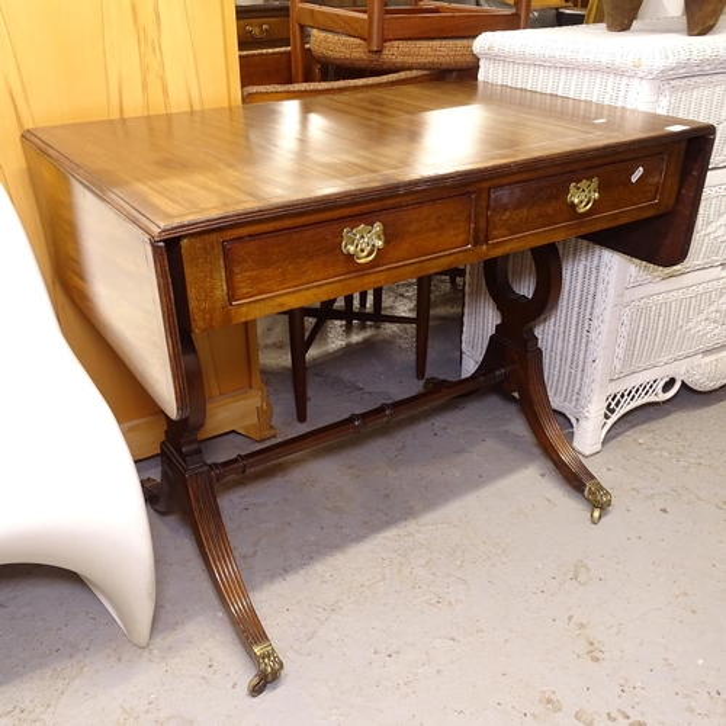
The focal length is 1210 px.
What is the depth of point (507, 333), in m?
2.221
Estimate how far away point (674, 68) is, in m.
1.948
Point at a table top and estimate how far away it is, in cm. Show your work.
Location: (331, 151)
Endpoints: (41, 151), (697, 122)
Size in pixels = √((697 − 41)² + (151 − 122)²) = 657 px
Physical size ≈ 93.4 cm
Distance from the camera = focal length × physical size ÷ size in pixels = 1210 × 93.4 ÷ 657 = 172.0 cm
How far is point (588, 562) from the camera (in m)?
2.002
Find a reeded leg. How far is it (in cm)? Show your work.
Location: (208, 523)
Endpoints: (185, 337), (260, 691)
Size in pixels = √((260 − 185)² + (691 − 337)²) = 362 px
Physical size ≈ 55.9 cm
Distance from the camera = focal length × physical size ÷ size in pixels = 1210 × 55.9 ÷ 362 = 186.8 cm
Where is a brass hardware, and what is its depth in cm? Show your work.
Location: (264, 668)
Endpoints: (257, 694), (270, 643)
Size in pixels = √((270 − 257)² + (694 − 643)²) = 53 px
Physical size ≈ 7.6 cm
Distance from the camera = focal length × physical size ÷ size in pixels = 1210 × 7.6 ÷ 53 = 173.5 cm
